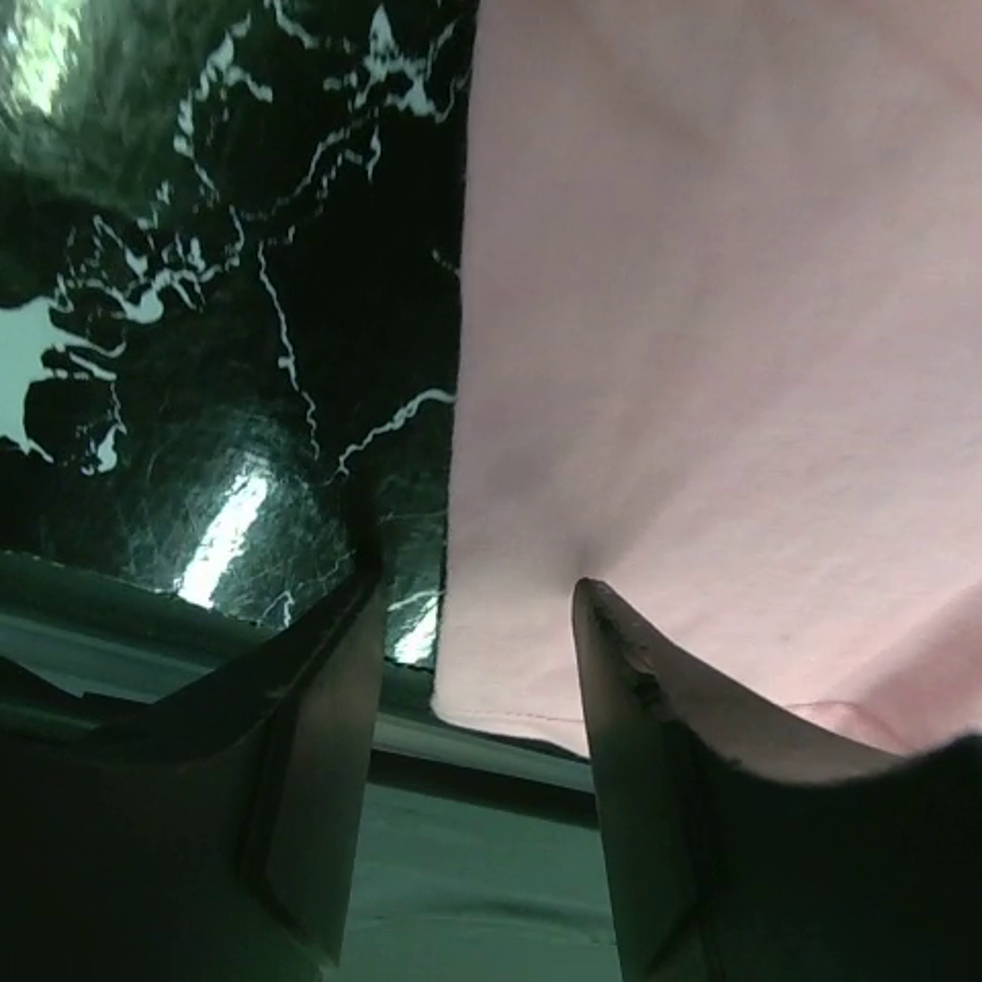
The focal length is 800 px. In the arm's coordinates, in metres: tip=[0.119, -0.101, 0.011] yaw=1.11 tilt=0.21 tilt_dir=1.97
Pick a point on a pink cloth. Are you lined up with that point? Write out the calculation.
Pink cloth: pixel (800, 332)
Going straight down, the gripper lands at: (474, 583)
Gap right in the picture ≈ 0.051 m
Gap up in the picture ≈ 0.052 m
Picture right, in the arm's axes = (cos(yaw), sin(yaw)) = (cos(1.11), sin(1.11)) = (0.445, 0.896)
Picture up, in the arm's axes = (-sin(yaw), cos(yaw)) = (-0.896, 0.445)
Move = gap right × picture right + gap up × picture up = 0.051 × (0.445, 0.896) + 0.052 × (-0.896, 0.445) = (-0.024, 0.069) m
Target = tip + move = (0.119, -0.101) + (-0.024, 0.069) = (0.095, -0.032) m
Distance to move = √((-0.024)² + 0.069²) = 0.073 m
Lined up (within 0.02 m)? 0.073 ≥ 0.02, so no
